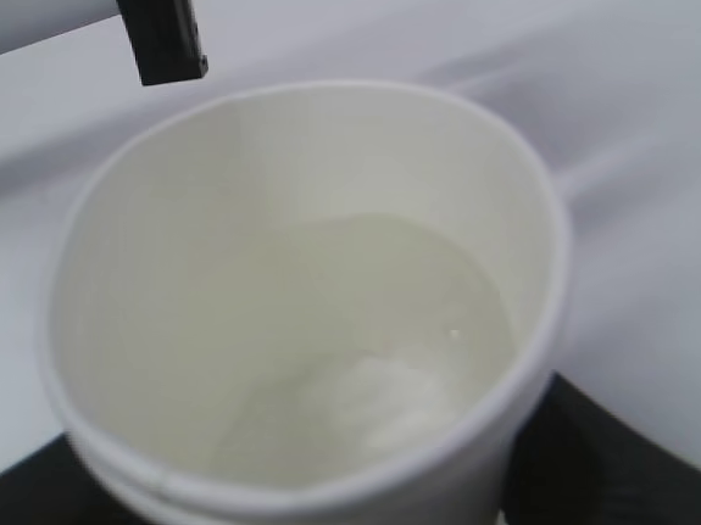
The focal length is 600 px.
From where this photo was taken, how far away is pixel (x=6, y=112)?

47.9 centimetres.

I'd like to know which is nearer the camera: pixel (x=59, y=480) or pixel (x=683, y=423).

Pixel (x=59, y=480).

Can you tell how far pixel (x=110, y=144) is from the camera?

39.5 centimetres.

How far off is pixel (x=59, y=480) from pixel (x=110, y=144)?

36.0 centimetres.

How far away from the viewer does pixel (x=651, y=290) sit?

21.2 centimetres.

